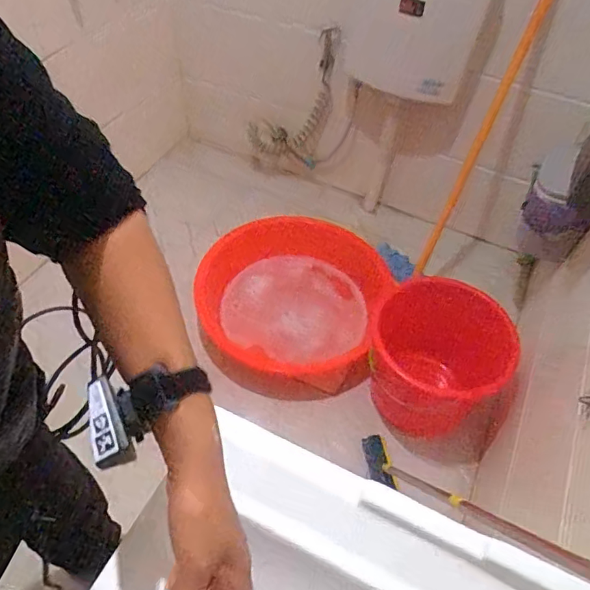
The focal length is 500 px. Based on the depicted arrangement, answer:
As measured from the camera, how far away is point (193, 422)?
382 mm

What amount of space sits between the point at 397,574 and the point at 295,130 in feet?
5.345

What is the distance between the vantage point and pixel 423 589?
0.499m

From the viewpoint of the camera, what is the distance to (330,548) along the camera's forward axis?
0.521m

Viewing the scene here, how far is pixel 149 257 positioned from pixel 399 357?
1.179 m

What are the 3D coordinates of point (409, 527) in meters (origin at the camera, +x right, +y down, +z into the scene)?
(0.116, 0.237, 0.507)

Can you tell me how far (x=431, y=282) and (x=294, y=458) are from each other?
0.977 metres

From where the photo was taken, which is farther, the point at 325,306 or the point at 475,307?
the point at 325,306

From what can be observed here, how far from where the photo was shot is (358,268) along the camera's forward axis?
166.5 cm

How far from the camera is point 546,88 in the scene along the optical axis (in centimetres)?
138.1

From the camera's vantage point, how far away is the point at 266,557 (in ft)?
1.790

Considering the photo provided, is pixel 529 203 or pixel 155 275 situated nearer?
pixel 155 275

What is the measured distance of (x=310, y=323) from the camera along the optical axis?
1654mm

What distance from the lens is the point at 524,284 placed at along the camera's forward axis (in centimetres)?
165.3

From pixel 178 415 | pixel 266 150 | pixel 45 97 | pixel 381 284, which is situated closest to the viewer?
pixel 45 97

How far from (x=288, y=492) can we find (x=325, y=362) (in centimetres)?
95.0

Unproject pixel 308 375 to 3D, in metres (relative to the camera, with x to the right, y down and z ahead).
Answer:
(0.039, 0.237, 1.472)

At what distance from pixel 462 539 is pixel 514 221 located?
1.183m

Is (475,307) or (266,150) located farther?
(266,150)

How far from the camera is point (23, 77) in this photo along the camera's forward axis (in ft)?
1.031

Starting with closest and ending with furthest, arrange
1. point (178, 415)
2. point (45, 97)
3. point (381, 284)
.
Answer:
point (45, 97)
point (178, 415)
point (381, 284)

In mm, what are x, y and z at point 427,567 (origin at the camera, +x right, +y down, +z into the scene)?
(133, 274, 500)

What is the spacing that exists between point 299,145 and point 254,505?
1585mm
